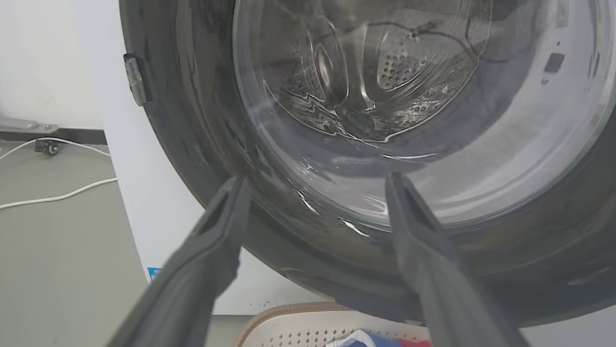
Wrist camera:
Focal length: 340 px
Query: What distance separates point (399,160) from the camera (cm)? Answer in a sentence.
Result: The distance from the camera to point (399,160) is 43.5 cm.
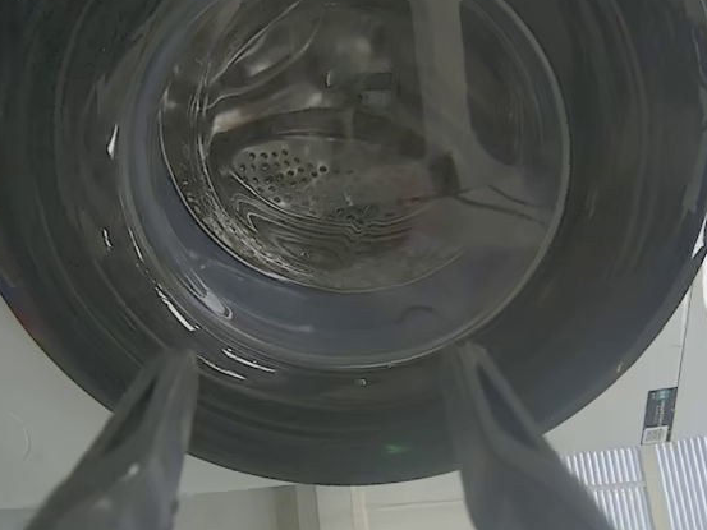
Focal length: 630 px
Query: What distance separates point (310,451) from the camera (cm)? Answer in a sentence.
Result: The distance from the camera to point (310,451) is 50.8 cm.
